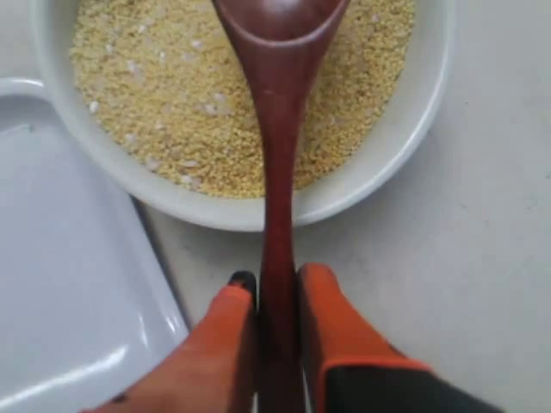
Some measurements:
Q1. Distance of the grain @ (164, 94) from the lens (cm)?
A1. I'd say 14.1 cm.

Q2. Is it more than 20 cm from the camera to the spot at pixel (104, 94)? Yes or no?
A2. No.

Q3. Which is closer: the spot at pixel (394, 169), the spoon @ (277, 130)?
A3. The spoon @ (277, 130) is nearer the lens.

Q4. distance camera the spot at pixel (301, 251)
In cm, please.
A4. About 19.7 cm.

